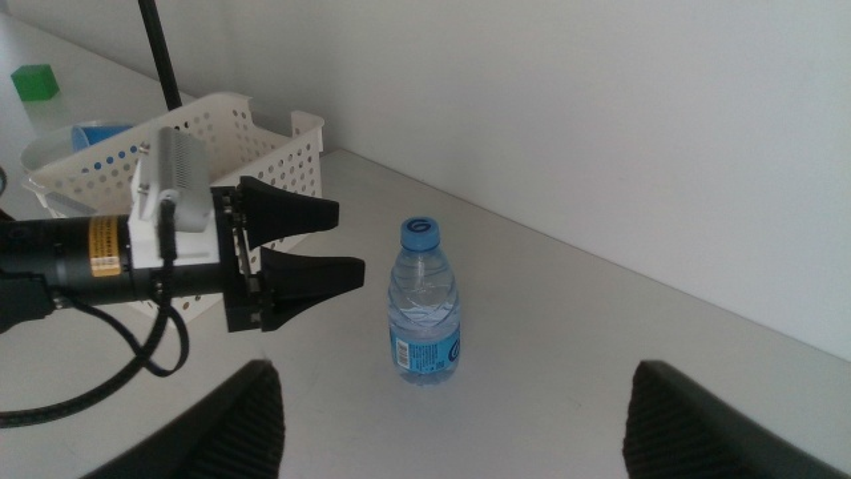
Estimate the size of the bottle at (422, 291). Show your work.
True size ≈ 14.3 cm
Edges: (420, 217), (426, 374)
Apparent size = sqrt((426 - 420)^2 + (374 - 217)^2) = 157 px
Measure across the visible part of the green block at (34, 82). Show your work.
True size ≈ 6.3 cm
Edges: (29, 65), (41, 100)
Apparent size = sqrt((41 - 29)^2 + (100 - 65)^2) = 37 px
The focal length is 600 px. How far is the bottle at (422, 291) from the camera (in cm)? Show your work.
Distance from the camera = focal length * true size / apparent size = 600 * 14.3 / 157 = 54.6 cm
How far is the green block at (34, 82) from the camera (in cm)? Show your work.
Distance from the camera = focal length * true size / apparent size = 600 * 6.3 / 37 = 102.2 cm
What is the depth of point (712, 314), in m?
0.65
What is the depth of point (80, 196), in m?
0.67
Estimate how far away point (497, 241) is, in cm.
77.6
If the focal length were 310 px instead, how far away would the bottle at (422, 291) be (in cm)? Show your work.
Distance from the camera = focal length * true size / apparent size = 310 * 14.3 / 157 = 28.2 cm
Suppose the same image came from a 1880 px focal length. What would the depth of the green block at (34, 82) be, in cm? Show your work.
Distance from the camera = focal length * true size / apparent size = 1880 * 6.3 / 37 = 320.1 cm
